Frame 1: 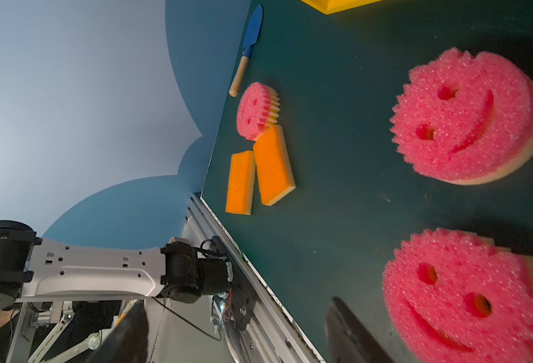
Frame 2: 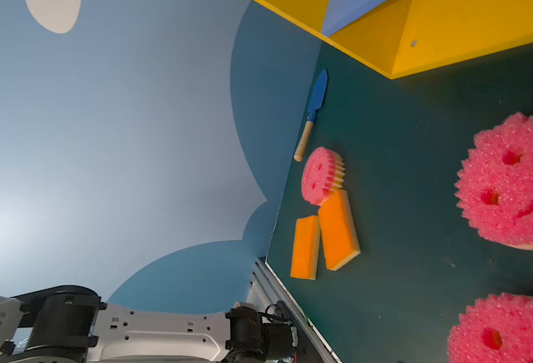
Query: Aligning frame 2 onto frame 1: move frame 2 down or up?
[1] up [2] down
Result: [1]
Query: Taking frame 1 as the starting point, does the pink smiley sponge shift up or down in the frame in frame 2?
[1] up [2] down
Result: [2]
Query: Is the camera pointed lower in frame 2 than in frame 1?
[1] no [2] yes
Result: [1]
